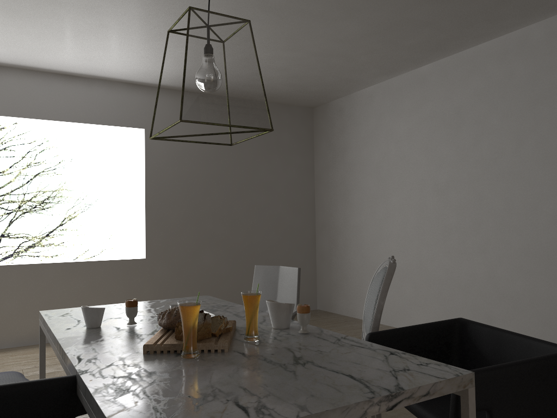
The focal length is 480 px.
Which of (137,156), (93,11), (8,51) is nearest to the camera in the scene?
(93,11)

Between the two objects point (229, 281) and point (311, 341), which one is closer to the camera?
point (311, 341)

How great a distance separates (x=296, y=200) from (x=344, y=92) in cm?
132

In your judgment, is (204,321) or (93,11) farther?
(93,11)

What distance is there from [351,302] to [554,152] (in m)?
2.55

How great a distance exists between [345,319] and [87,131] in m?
3.24

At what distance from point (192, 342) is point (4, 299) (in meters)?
3.33

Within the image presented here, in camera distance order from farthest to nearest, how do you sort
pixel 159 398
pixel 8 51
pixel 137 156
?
pixel 137 156 → pixel 8 51 → pixel 159 398

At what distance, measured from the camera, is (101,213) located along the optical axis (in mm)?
4853

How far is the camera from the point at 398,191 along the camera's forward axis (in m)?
4.54

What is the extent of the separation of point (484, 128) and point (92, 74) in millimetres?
3388

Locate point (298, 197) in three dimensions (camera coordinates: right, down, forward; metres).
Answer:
(0.24, -0.14, 5.59)

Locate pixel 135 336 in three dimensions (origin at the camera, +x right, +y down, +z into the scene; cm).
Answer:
(-51, 46, 173)

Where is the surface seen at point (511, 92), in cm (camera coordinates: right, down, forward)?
(172, -86, 356)

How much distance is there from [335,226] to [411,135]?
1420 millimetres

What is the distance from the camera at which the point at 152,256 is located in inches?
185

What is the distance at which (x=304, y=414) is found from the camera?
0.98m

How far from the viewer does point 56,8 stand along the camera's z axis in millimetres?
3062

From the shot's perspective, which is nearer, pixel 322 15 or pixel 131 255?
pixel 322 15

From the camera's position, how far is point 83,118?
4.41 meters

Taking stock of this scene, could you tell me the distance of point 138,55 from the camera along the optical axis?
154 inches

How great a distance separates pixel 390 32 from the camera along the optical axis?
3535 millimetres

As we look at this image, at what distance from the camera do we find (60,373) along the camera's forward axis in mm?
3269
